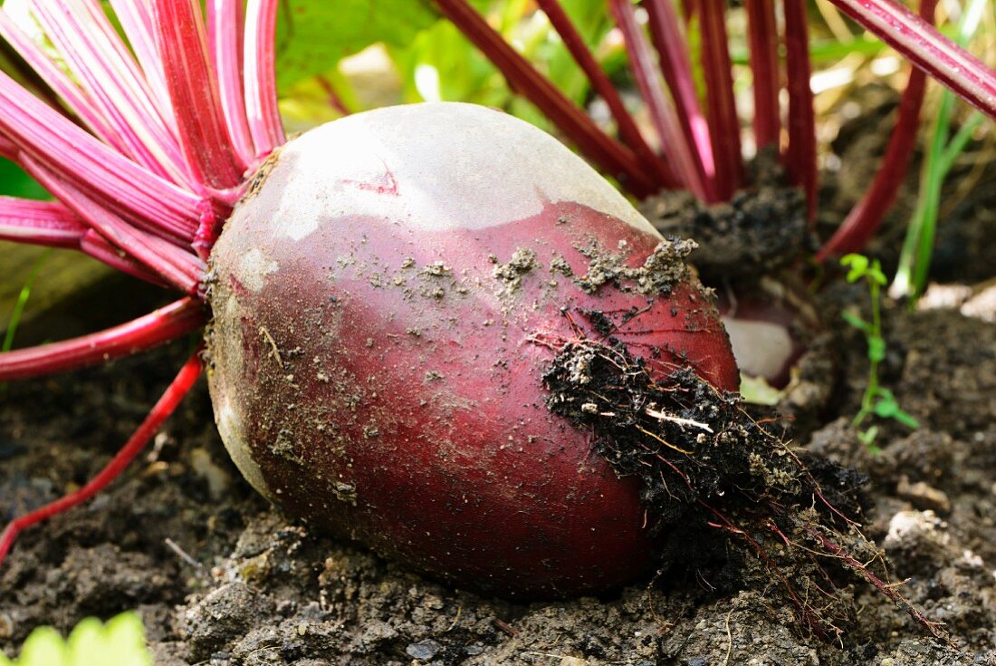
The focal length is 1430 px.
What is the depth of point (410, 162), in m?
0.275
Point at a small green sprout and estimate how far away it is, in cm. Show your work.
Position in the image: (875, 350)
Endpoints: (860, 255), (875, 449)
Span in the image = √((875 - 860)² + (449 - 255)²) = 195 px
Actual span ≈ 4.8 cm
Distance = focal length · actual span / span in the image = 1430 · 4.8 / 195 = 35.2 cm
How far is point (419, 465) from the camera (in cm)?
26.5
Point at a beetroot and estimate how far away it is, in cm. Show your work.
Position in the image: (444, 343)
Endpoints: (284, 148), (635, 574)
Span in the image = √((635 - 284)² + (574 - 148)²) = 552 px
Actual span ≈ 10.4 cm
Distance = focal length · actual span / span in the image = 1430 · 10.4 / 552 = 26.9 cm
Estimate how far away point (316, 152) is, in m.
0.280
